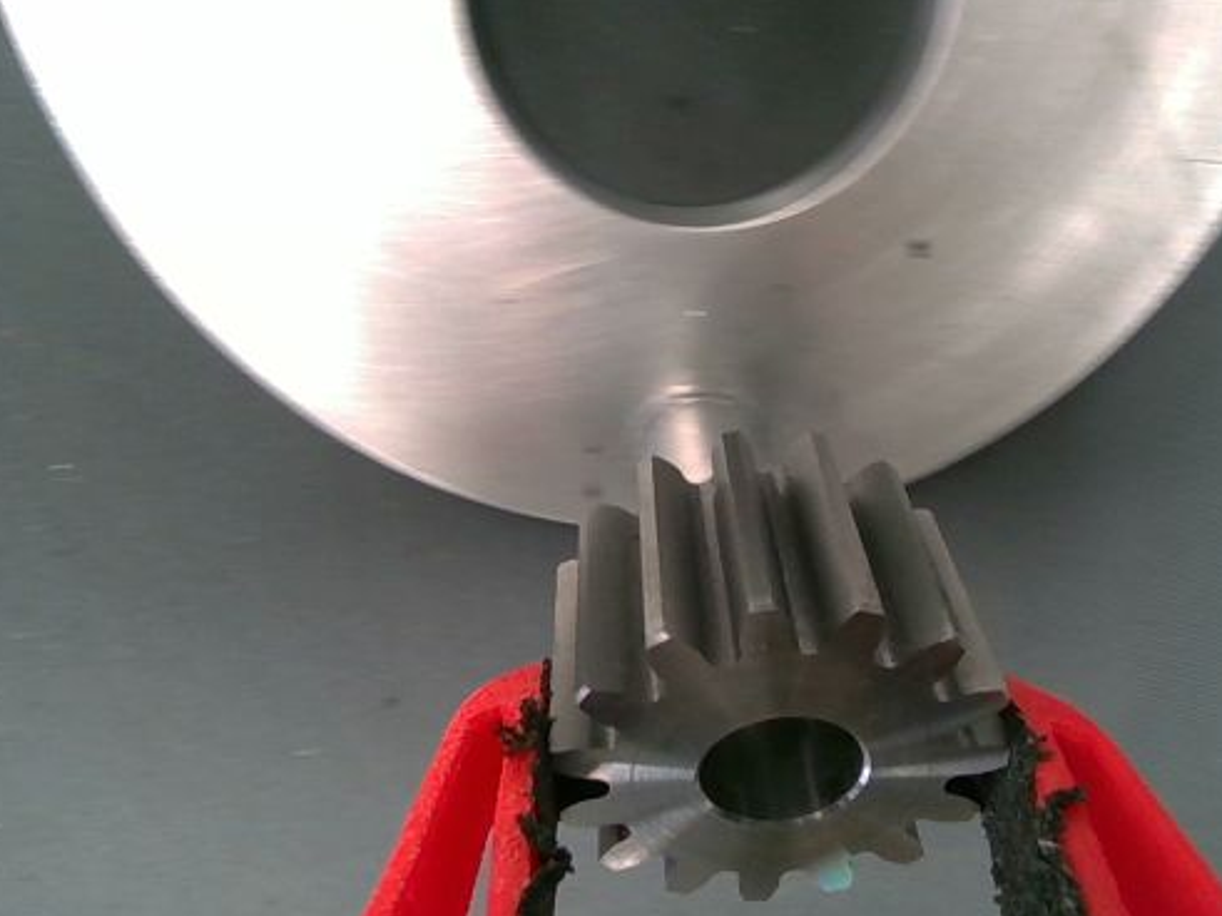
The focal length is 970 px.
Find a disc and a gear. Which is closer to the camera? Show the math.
Disc: pixel (287, 100), depth ≈ 10.1 cm
Gear: pixel (777, 680), depth ≈ 8.0 cm
Compare the depths: 8.0 < 10.1
Closer to the camera: gear
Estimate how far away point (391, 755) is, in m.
0.162
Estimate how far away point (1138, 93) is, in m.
0.107
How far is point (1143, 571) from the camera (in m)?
0.156
